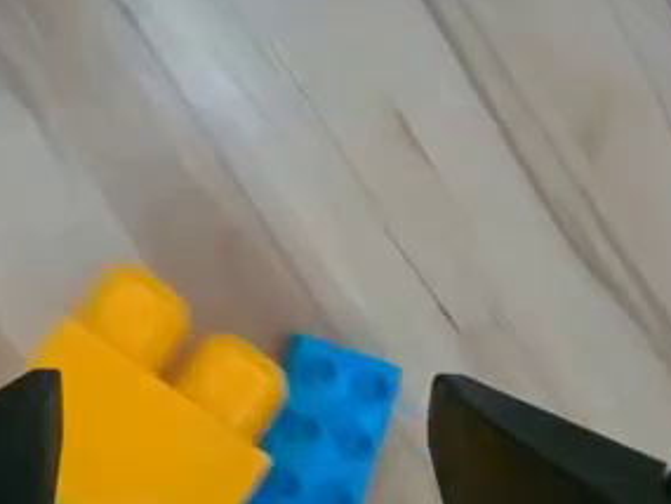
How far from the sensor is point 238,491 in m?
0.185

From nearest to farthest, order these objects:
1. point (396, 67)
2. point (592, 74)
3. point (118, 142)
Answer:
point (118, 142) < point (396, 67) < point (592, 74)

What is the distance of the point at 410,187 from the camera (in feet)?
0.785

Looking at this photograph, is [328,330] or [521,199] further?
[521,199]

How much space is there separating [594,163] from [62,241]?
166 mm

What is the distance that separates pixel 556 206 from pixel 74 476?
16.7 centimetres

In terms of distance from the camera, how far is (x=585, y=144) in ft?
0.850

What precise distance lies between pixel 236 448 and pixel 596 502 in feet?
0.398

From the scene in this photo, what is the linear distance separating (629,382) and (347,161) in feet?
0.374

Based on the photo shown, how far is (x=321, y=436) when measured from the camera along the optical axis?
210 millimetres

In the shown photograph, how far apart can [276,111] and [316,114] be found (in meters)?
0.012

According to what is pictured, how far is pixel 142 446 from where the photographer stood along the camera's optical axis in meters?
0.177

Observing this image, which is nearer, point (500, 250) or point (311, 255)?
point (311, 255)

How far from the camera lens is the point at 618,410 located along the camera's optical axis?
0.849 feet

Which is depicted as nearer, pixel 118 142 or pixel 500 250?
pixel 118 142

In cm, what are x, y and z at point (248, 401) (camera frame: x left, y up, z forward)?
(2.2, -3.7, 19.0)

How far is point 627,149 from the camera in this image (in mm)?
264

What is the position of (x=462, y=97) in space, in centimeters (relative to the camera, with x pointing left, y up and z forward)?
(-3.7, 4.7, 24.6)

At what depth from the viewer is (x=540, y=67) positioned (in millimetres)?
255

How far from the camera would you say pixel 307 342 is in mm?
215

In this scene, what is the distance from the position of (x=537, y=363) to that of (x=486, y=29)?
104mm

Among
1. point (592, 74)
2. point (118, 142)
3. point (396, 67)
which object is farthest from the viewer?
point (592, 74)

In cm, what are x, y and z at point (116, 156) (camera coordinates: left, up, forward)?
(6.2, 2.7, 21.0)
